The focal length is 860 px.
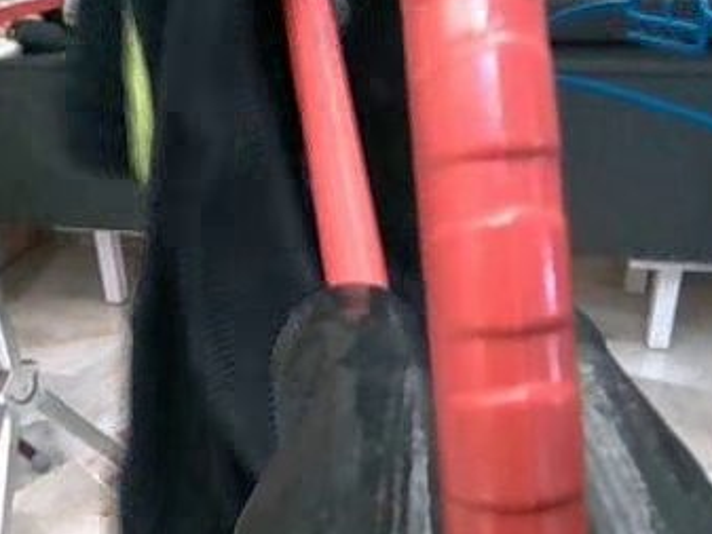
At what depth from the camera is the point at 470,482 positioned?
56mm

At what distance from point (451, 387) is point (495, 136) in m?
0.018

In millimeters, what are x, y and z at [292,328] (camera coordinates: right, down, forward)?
(-6, 6, 85)

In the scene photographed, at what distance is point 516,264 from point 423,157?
0.036ft

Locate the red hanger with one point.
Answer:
(482,267)

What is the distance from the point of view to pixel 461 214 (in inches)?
2.33

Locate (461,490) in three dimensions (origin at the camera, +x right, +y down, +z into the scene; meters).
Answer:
(0.007, 0.015, 0.057)

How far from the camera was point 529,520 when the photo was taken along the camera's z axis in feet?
0.181

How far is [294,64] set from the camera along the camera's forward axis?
5.04 inches

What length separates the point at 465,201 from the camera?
0.059 meters

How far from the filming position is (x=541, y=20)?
6.4cm

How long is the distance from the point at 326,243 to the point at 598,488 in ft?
0.166

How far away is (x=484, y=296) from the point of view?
0.189 feet

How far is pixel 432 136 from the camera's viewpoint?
62mm
